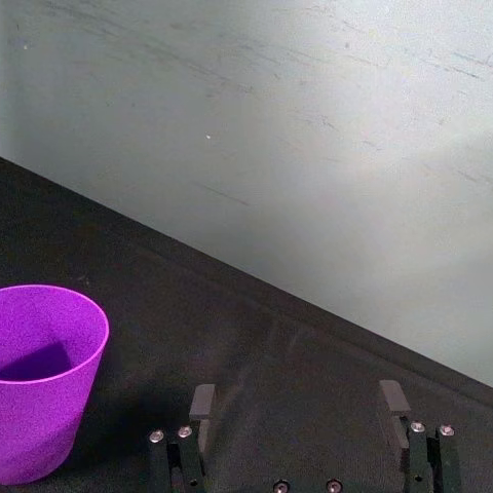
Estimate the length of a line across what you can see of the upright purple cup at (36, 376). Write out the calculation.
Real span: about 9.4 cm
Edge pixels: (9, 286), (63, 462)
Apparent span = sqrt((63 - 9)^2 + (462 - 286)^2) = 184 px
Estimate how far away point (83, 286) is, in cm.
34.1
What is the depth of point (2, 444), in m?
0.172
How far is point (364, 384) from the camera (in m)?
0.337
